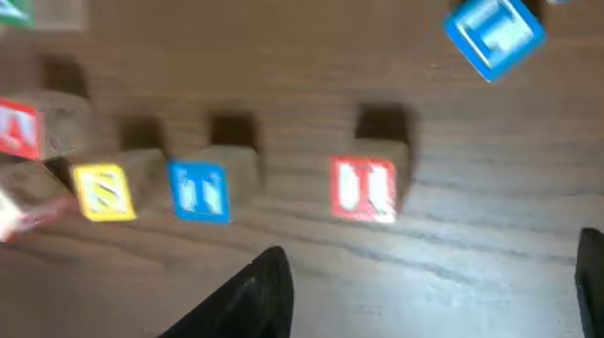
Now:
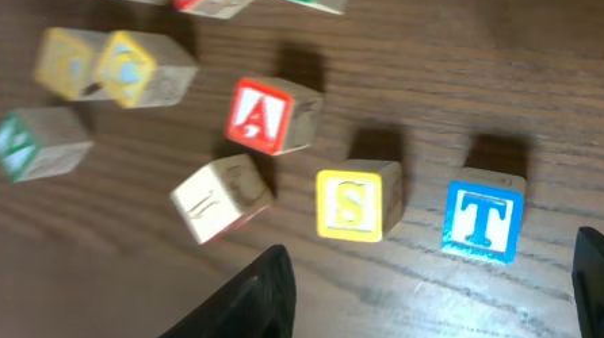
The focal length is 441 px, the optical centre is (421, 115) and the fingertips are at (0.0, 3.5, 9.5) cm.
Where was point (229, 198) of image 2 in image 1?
[9, 200]
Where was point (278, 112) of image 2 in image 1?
[30, 124]
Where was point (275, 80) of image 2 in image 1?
[36, 93]
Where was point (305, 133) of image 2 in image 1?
[73, 136]
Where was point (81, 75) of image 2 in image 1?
out of view
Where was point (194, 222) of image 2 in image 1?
out of view
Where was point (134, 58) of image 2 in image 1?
out of view
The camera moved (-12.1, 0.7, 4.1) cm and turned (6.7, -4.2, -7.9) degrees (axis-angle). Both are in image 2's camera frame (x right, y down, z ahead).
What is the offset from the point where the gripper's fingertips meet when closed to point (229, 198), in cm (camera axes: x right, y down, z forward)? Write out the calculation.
Match in image 1: (9, 200)
Lens distortion: small
With the camera's turn undone = (9, 200) rotated by (-6.7, 4.2, 7.9) degrees = (47, 194)
Shift in x = 47 - 229 = -182 px
Pixels from centre = 47 - 421 = -374 px
Depth = (focal length * move right - pixels from centre * move ahead) / shift = (441 * (-12.1) - (-374) * 4.1) / (-182) = (-5336.1 - (-1533.4)) / (-182) = -3802.7 / (-182) = 20.9 cm
Right of the camera = (x - centre x) * depth / focal length = (229 - 421) * 20.9 / 441 = -9.1 cm
Down from the camera = (y - centre y) * depth / focal length = (198 - 115) * 20.9 / 441 = 3.9 cm
From the fingertips = (right, down, depth) - fingertips = (-9.1, 3.9, 20.9) - (0.0, 3.5, 9.5) = (-9.1, 0.4, 11.4) cm
Would closing now pinch that exact spot? no
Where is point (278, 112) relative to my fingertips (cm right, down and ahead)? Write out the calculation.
Match in image 1: (30, 124)
Lens distortion: small
With the camera's turn undone = (30, 124) rotated by (-6.7, 4.2, 7.9) degrees = (82, 125)
Shift in x = 82 - 278 = -196 px
Pixels from centre = 82 - 421 = -339 px
Depth = (focal length * move right - pixels from centre * move ahead) / shift = (441 * (-12.1) - (-339) * 4.1) / (-196) = (-5336.1 - (-1389.9)) / (-196) = -3946.2 / (-196) = 20.1 cm
Right of the camera = (x - centre x) * depth / focal length = (278 - 421) * 20.1 / 441 = -6.5 cm
Down from the camera = (y - centre y) * depth / focal length = (112 - 115) * 20.1 / 441 = -0.1 cm
From the fingertips = (right, down, depth) - fingertips = (-6.5, -0.1, 20.1) - (0.0, 3.5, 9.5) = (-6.5, -3.6, 10.6) cm
Would closing now pinch that exact spot? no
